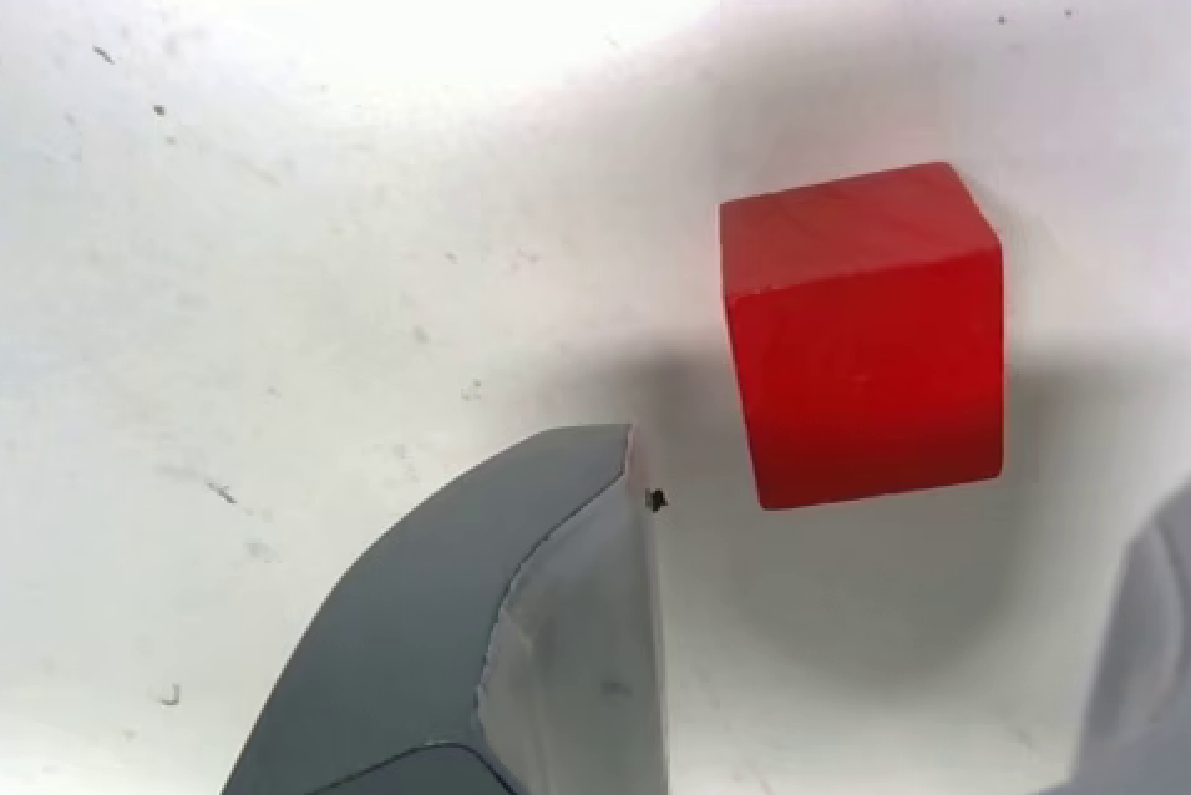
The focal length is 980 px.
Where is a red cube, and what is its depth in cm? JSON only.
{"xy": [865, 327], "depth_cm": 14.0}
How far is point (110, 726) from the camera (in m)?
0.269
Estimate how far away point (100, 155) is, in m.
0.172
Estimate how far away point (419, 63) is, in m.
0.160
